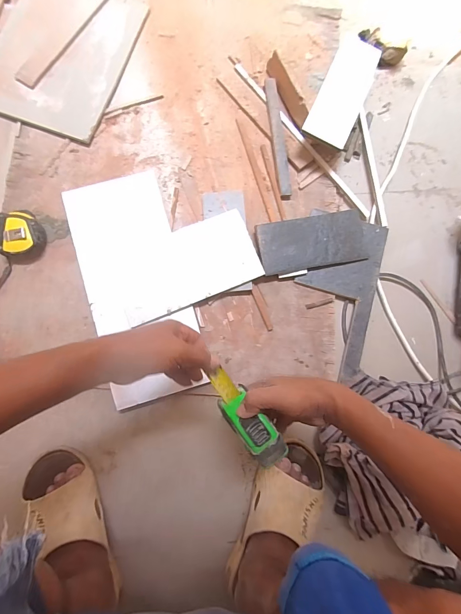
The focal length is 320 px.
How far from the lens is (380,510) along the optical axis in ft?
1.597

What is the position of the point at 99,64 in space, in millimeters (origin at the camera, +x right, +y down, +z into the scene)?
(-249, -462, 606)

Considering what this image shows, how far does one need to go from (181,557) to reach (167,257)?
492mm

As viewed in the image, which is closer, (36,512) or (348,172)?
(36,512)

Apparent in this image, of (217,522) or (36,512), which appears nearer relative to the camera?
(36,512)

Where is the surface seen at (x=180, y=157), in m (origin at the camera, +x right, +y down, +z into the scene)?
(-0.095, -0.285, 0.604)

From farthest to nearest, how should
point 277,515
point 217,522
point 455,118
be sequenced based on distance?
point 455,118 > point 217,522 > point 277,515

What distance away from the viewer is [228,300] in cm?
58.0

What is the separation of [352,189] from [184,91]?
38.3cm

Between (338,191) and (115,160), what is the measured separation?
1.423 ft

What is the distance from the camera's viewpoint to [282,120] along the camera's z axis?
615 millimetres

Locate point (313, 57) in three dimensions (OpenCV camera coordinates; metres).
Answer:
(0.155, -0.465, 0.592)

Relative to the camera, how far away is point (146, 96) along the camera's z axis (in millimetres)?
614

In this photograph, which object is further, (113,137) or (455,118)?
(455,118)

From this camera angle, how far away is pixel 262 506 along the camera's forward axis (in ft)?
1.597

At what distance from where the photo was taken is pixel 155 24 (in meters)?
0.628

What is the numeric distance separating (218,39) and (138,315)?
1.881 feet

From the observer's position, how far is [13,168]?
58.2 cm

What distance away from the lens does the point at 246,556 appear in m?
0.479

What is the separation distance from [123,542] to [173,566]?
0.090 meters

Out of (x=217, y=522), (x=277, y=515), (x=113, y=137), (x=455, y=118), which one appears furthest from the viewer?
(x=455, y=118)

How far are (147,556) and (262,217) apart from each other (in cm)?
60.9

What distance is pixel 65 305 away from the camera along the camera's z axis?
555 millimetres
